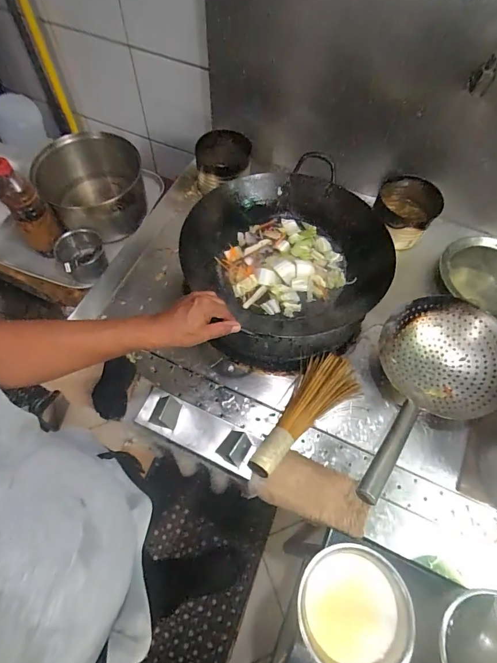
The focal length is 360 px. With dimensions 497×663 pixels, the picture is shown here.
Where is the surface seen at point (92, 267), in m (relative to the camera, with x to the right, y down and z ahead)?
(-0.406, -0.165, 0.922)

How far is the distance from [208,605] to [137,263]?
1097 mm

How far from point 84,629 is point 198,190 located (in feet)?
3.195

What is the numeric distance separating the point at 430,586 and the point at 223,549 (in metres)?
0.801

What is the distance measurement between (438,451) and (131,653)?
63.4 centimetres

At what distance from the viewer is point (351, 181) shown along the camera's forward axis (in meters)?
1.158

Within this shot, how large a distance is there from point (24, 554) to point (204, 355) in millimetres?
572

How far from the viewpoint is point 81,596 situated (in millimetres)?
312

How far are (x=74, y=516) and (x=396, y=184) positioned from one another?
982mm

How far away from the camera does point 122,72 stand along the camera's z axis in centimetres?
119.1

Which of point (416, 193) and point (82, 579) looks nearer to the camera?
point (82, 579)

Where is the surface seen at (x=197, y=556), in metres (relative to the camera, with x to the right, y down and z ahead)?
(-0.173, 0.766, 1.209)

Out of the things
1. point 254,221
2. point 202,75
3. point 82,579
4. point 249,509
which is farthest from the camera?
point 249,509

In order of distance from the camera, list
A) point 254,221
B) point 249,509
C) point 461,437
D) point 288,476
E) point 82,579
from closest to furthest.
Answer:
point 82,579 → point 288,476 → point 461,437 → point 254,221 → point 249,509

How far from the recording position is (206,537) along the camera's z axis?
1.240m

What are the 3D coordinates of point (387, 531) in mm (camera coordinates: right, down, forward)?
(248, 357, 641)

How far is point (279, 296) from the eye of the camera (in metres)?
0.768

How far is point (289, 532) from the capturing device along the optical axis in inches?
48.84

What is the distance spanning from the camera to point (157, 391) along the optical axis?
725 mm

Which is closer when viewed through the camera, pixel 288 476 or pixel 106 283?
pixel 288 476

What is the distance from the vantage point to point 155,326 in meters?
0.512

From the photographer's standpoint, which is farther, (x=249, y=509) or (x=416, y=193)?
(x=249, y=509)

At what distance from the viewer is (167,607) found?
1.139m
